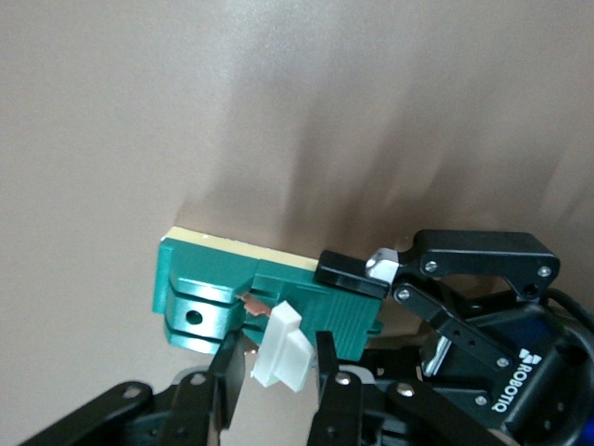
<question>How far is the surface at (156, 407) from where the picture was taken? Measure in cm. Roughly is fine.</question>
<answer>11</answer>
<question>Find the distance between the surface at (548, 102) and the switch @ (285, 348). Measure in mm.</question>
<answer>173</answer>
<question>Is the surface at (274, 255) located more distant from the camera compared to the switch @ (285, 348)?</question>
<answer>Yes</answer>
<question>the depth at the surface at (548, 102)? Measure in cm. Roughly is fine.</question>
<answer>17</answer>
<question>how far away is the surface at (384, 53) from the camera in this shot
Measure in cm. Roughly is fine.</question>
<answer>17</answer>
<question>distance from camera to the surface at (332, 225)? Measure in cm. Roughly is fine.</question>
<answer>20</answer>
